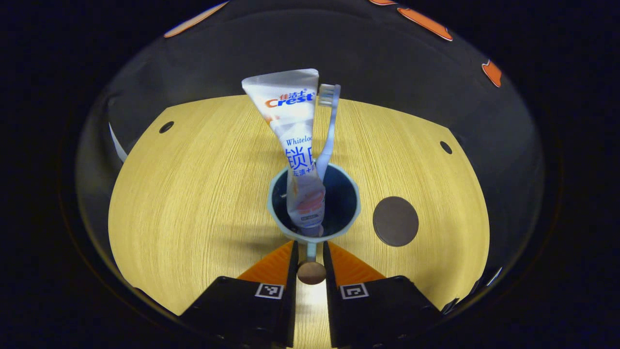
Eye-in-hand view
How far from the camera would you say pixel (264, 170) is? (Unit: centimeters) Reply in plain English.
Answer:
Pixel (264, 170) appears at a camera distance of 25.2 cm.
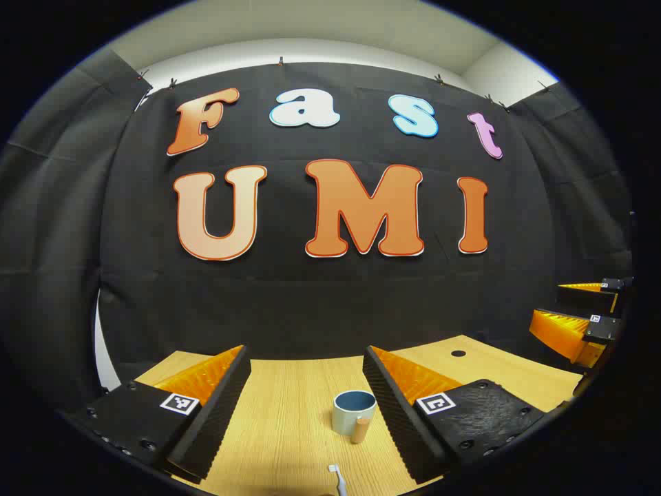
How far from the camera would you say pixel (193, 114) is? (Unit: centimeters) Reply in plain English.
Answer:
Pixel (193, 114) appears at a camera distance of 50.1 cm.
